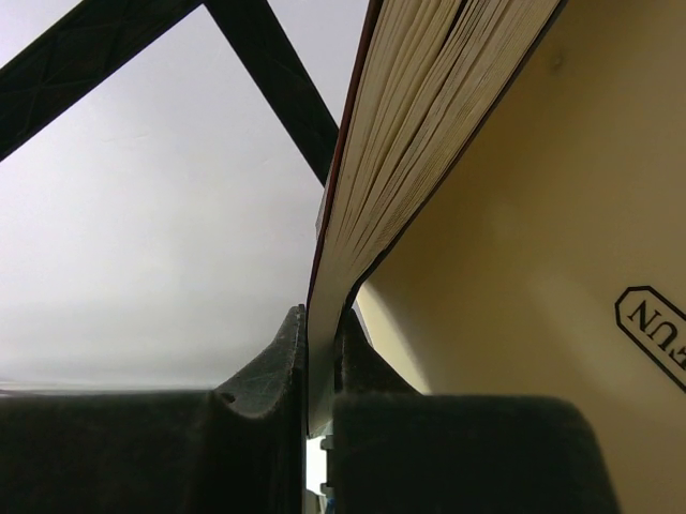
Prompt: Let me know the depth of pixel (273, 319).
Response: 72.3 centimeters

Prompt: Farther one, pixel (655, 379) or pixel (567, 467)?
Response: Pixel (655, 379)

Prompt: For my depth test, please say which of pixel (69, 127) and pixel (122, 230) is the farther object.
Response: Pixel (122, 230)

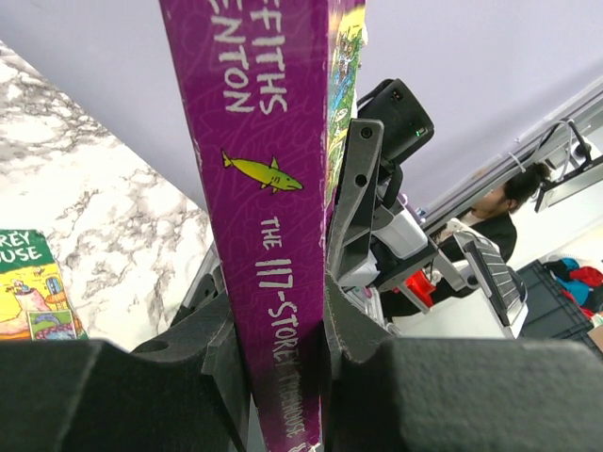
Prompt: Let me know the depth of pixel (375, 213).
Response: 38.3 centimeters

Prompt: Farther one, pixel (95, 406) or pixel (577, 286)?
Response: Pixel (577, 286)

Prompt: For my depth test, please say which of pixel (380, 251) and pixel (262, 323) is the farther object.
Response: Pixel (380, 251)

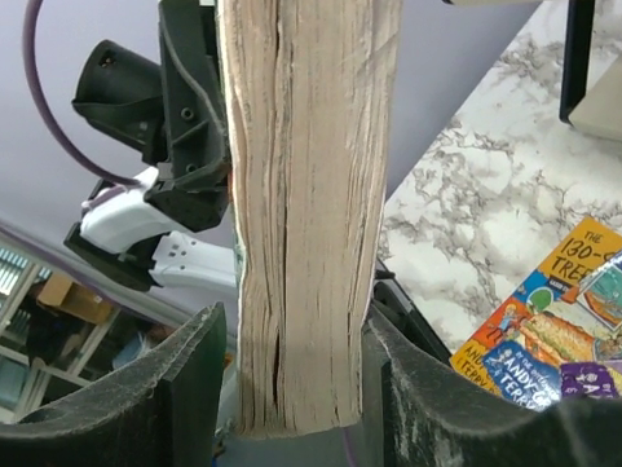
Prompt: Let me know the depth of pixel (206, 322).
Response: 12.3 centimeters

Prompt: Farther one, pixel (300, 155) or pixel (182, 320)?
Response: Pixel (182, 320)

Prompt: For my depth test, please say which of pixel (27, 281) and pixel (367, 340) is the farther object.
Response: Pixel (27, 281)

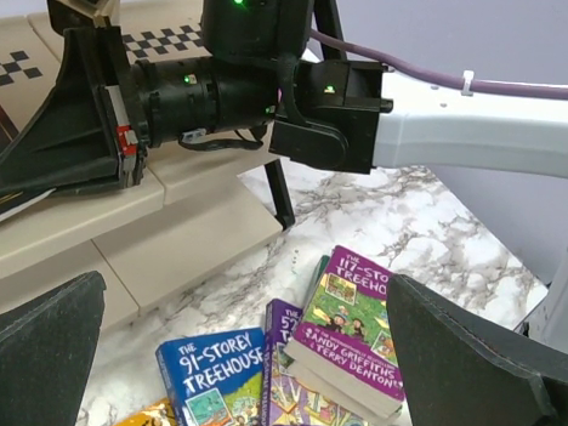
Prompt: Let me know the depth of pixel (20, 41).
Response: 42.2 centimeters

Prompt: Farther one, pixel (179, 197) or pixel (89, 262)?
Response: Pixel (89, 262)

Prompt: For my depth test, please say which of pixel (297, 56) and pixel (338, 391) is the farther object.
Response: Pixel (338, 391)

